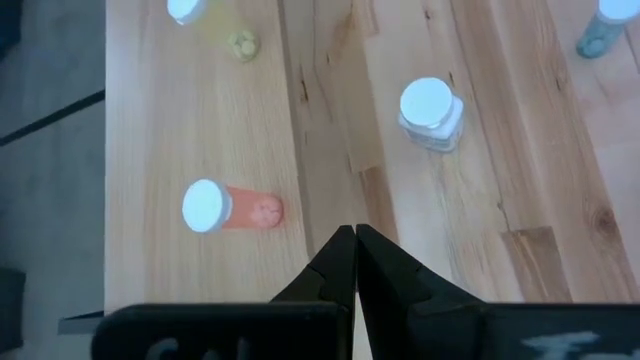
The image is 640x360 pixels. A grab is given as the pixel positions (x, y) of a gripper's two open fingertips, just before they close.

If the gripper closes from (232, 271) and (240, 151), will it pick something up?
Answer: Yes

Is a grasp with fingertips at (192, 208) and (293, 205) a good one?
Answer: Yes

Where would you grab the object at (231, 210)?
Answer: [[233, 250], [244, 169]]

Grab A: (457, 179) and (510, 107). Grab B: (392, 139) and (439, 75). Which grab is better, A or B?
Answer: B

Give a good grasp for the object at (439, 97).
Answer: [[398, 102], [469, 132]]

